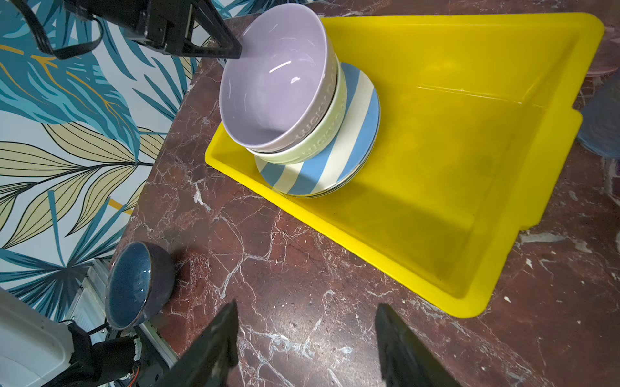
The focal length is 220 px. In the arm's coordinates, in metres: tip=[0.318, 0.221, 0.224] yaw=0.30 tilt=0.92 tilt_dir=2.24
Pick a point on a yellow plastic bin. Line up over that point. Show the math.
Yellow plastic bin: at (479, 79)
Where the gripper would land: (374, 289)
Error right in the image ≈ 0.150 m
Error up in the image ≈ 0.213 m
Image right, in the arm's axes = (cos(yaw), sin(yaw)) = (cos(0.30), sin(0.30)) = (0.955, 0.296)
Image up, in the arm's axes = (-sin(yaw), cos(yaw)) = (-0.296, 0.955)
Move = error right * image right + error up * image up = 0.150 * (0.955, 0.296) + 0.213 * (-0.296, 0.955) = (0.080, 0.248) m
Goal = tip + move = (0.318, 0.221) + (0.080, 0.248) = (0.398, 0.469) m
Distance to move = sqrt(0.080^2 + 0.248^2) = 0.261 m
Lined up already (within 0.02 m)? 0.261 >= 0.02, so no
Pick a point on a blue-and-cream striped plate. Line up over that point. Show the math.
Blue-and-cream striped plate: at (317, 176)
Where the gripper would land: (374, 289)
Error right in the image ≈ -0.053 m
Error up in the image ≈ 0.136 m
Image right, in the arm's axes = (cos(yaw), sin(yaw)) = (cos(0.30), sin(0.30)) = (0.955, 0.296)
Image up, in the arm's axes = (-sin(yaw), cos(yaw)) = (-0.296, 0.955)
Move = error right * image right + error up * image up = -0.053 * (0.955, 0.296) + 0.136 * (-0.296, 0.955) = (-0.091, 0.114) m
Goal = tip + move = (0.318, 0.221) + (-0.091, 0.114) = (0.227, 0.335) m
Distance to move = sqrt((-0.091)^2 + 0.114^2) = 0.146 m
Lined up already (within 0.02 m)? 0.146 >= 0.02, so no
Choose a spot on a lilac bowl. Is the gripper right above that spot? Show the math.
Lilac bowl: at (278, 84)
Where the gripper would land: (374, 289)
Error right in the image ≈ -0.082 m
Error up in the image ≈ 0.247 m
Image right, in the arm's axes = (cos(yaw), sin(yaw)) = (cos(0.30), sin(0.30)) = (0.955, 0.296)
Image up, in the arm's axes = (-sin(yaw), cos(yaw)) = (-0.296, 0.955)
Move = error right * image right + error up * image up = -0.082 * (0.955, 0.296) + 0.247 * (-0.296, 0.955) = (-0.151, 0.212) m
Goal = tip + move = (0.318, 0.221) + (-0.151, 0.212) = (0.167, 0.433) m
Distance to move = sqrt((-0.151)^2 + 0.212^2) = 0.260 m
Lined up (within 0.02 m)? 0.260 >= 0.02, so no
